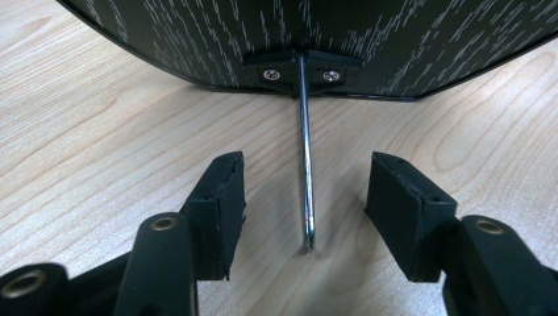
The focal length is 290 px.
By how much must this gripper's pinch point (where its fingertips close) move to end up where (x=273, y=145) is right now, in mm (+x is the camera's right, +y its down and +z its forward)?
(-12, -13, 10)

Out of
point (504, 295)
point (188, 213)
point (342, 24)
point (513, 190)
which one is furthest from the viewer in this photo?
point (513, 190)

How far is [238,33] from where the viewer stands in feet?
0.32

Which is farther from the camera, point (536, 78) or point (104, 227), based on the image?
point (536, 78)

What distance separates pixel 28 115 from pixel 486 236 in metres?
0.18

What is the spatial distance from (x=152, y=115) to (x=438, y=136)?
13.0 cm

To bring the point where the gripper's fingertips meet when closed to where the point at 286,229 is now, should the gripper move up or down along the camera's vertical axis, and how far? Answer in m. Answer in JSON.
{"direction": "down", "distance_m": 0.018}

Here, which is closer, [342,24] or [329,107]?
[342,24]

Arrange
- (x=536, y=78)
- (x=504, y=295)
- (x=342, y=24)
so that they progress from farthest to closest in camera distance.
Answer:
(x=536, y=78), (x=342, y=24), (x=504, y=295)

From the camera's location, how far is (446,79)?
0.377 feet

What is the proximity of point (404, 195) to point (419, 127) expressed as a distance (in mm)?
65

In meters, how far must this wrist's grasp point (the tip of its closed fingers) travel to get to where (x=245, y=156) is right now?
0.03

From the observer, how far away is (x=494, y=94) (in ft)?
0.44

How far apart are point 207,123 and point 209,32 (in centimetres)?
4.4

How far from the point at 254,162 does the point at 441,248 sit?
73mm

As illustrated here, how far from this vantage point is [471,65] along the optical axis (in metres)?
0.10

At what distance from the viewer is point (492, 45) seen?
0.09m

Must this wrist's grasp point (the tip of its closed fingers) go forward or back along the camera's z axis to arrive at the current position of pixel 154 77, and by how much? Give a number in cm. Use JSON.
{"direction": "forward", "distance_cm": 3.3}

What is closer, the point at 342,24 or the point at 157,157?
the point at 342,24

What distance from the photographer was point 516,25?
8.5 centimetres

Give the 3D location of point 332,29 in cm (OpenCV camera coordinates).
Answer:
(1.7, -4.2, 9.2)

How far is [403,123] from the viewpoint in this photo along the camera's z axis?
127 millimetres

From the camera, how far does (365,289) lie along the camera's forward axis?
93 millimetres

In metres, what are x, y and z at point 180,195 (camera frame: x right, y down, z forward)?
(-0.039, 0.014, 0.112)

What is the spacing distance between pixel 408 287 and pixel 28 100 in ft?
0.61

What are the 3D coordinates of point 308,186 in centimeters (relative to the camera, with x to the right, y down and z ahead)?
(1.1, 1.0, 10.6)

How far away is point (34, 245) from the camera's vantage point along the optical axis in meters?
0.10
